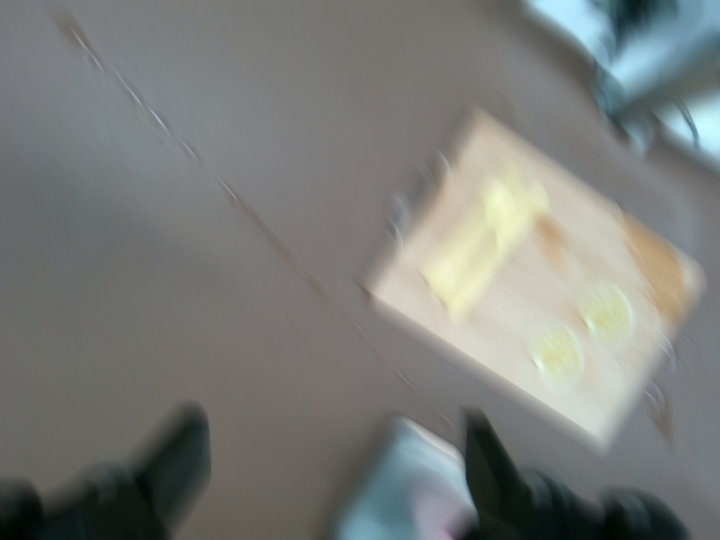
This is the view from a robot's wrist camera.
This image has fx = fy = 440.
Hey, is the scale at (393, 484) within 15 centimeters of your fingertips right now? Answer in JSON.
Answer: {"result": false}
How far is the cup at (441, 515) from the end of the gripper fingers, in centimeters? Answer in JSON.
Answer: {"result_cm": 31.2}
